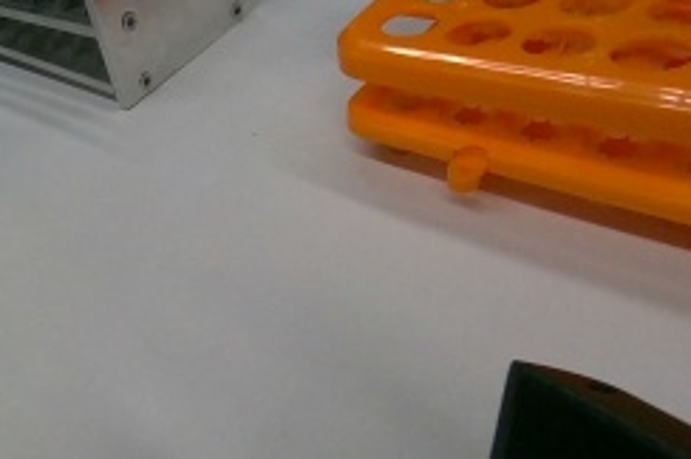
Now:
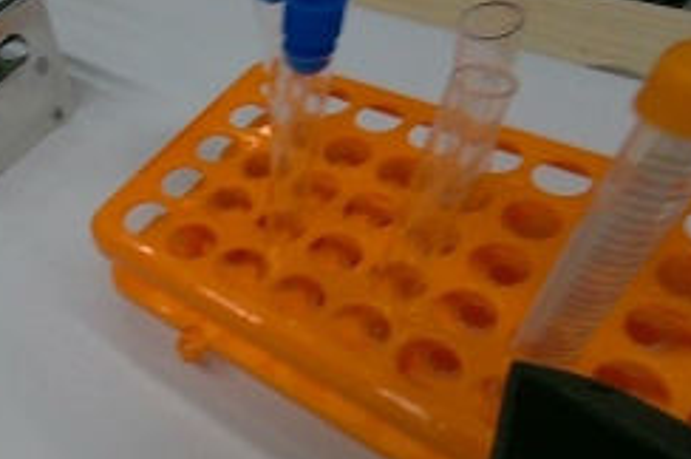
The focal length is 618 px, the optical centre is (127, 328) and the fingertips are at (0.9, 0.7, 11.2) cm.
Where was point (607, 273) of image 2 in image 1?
out of view
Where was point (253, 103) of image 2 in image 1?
out of view
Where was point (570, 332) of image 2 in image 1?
out of view
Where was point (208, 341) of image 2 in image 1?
[489, 162]
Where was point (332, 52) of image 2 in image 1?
out of view
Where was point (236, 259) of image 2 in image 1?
[535, 50]
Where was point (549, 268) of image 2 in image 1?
out of view
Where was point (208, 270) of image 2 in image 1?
[513, 49]
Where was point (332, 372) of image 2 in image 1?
out of view
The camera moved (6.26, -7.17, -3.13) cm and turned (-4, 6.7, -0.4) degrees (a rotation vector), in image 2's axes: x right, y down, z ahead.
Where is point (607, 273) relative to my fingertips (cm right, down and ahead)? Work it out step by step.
Match in image 1: out of view, so can't triangulate
Depth by eye: about 14.5 cm
Right of the camera = (x - centre x) * depth / focal length = (607 - 127) * 14.5 / 618 = 11.3 cm
Down from the camera = (y - centre y) * depth / focal length = (273 - 328) * 14.5 / 618 = -1.3 cm
Offset = (right, down, depth) - fingertips = (11.3, -1.3, 14.5) - (0.9, 0.7, 11.2) = (10.4, -2.0, 3.3) cm
Is that point where the fingertips would close? no
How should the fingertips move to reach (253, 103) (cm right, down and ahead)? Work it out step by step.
Match in image 1: out of view, so can't triangulate
Depth by eye: about 26.2 cm
Right of the camera = (x - centre x) * depth / focal length = (253 - 127) * 26.2 / 618 = 5.3 cm
Down from the camera = (y - centre y) * depth / focal length = (103 - 328) * 26.2 / 618 = -9.5 cm
Offset = (right, down, depth) - fingertips = (5.3, -9.5, 26.2) - (0.9, 0.7, 11.2) = (4.4, -10.2, 15.0) cm
Is that point where the fingertips would close? no
